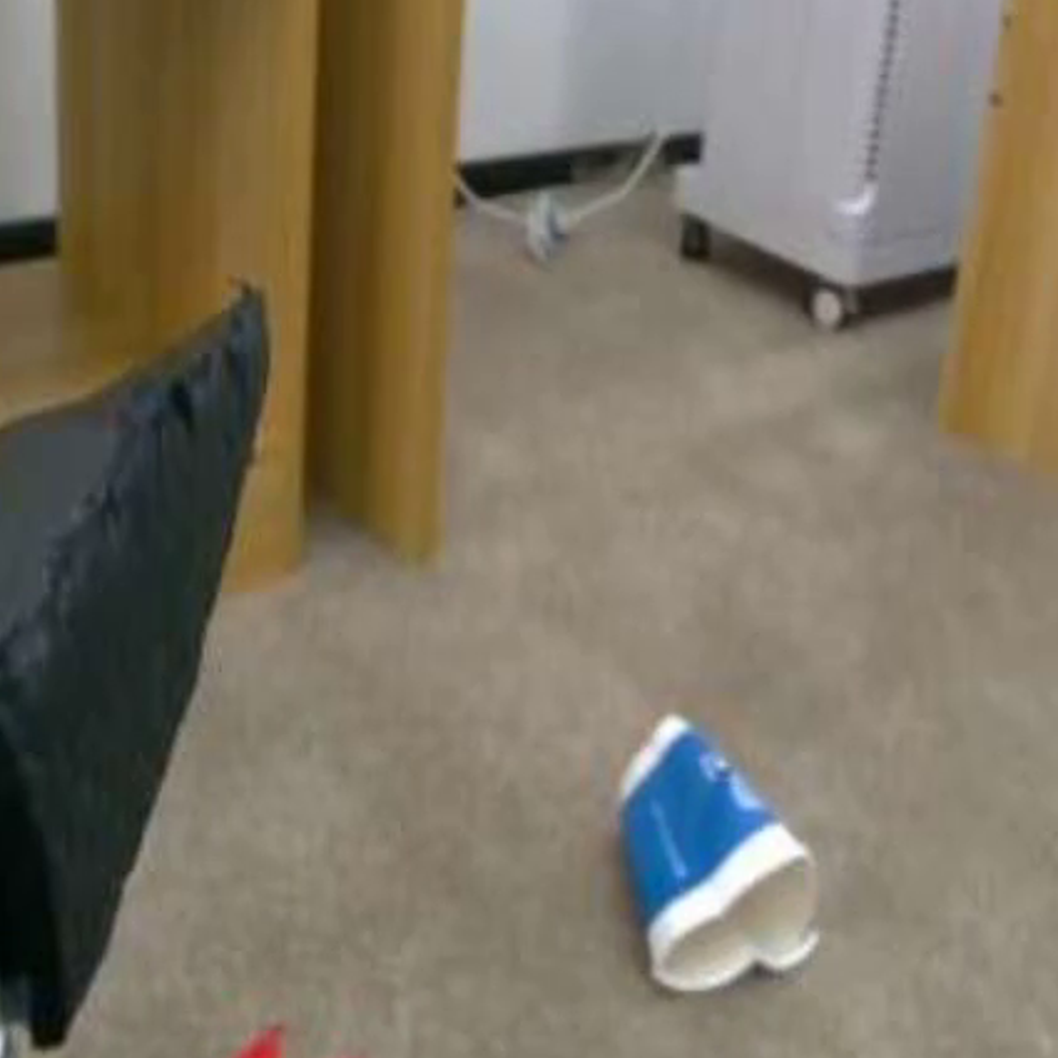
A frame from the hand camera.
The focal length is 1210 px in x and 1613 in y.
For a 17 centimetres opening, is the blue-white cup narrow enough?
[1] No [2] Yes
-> [2]
